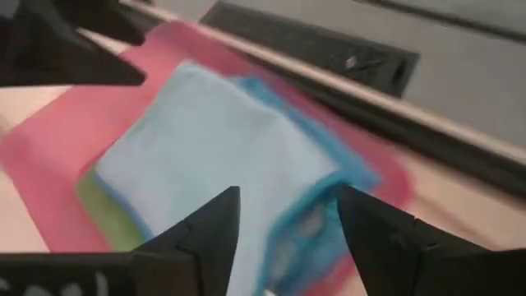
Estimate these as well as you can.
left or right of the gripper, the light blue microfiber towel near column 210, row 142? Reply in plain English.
I'd say left.

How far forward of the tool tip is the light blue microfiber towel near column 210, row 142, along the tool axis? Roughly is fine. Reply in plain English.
The light blue microfiber towel near column 210, row 142 is 11 centimetres ahead.

